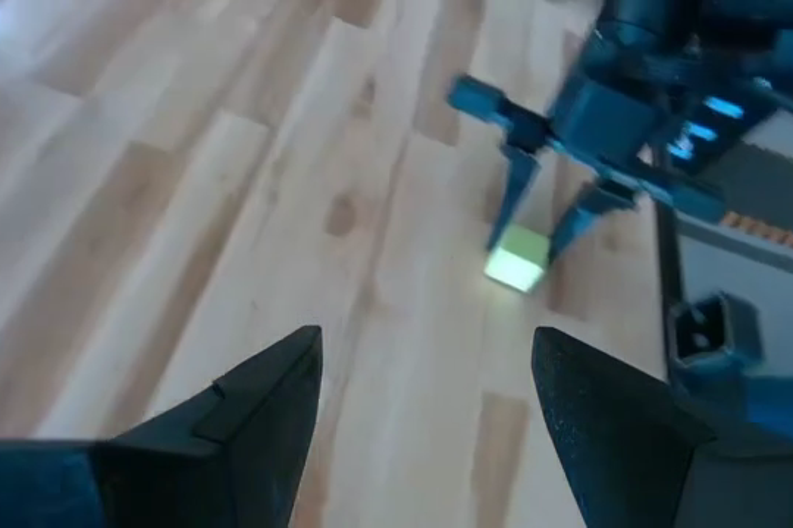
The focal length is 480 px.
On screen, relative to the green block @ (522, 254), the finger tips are lower.
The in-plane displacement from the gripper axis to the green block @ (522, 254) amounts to 2.9 in to the right and 1.7 in down.
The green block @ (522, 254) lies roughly 8.7 in from the fingertips.
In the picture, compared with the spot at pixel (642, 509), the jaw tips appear higher.
